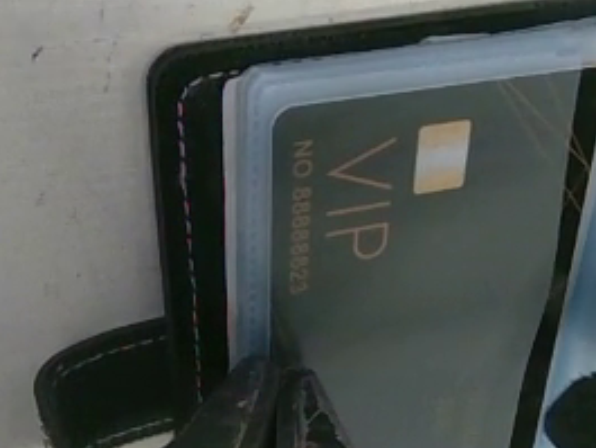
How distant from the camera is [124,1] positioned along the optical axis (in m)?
0.12

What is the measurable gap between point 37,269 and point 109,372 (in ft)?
0.07

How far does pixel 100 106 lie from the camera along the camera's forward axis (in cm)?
12.6

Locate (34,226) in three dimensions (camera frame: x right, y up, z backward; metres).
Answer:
(-0.035, 0.000, -0.131)

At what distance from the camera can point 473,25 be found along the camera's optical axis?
142mm

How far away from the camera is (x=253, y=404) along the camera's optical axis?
0.394 ft

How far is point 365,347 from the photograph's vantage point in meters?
0.15

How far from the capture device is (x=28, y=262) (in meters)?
0.13

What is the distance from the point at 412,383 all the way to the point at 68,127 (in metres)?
0.07

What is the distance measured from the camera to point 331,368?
15.3cm

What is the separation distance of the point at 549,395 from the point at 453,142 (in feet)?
0.20

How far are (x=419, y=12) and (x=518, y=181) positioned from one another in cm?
3.1

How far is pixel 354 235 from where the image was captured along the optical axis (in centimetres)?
14.2

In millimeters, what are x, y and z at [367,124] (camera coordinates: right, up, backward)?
(10, 13, -135)

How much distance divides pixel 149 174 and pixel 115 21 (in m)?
0.02

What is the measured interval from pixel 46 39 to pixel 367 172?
0.05 metres

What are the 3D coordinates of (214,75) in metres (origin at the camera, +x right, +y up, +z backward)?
(-0.011, 0.019, -0.127)

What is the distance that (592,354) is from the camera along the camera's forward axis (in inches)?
6.97
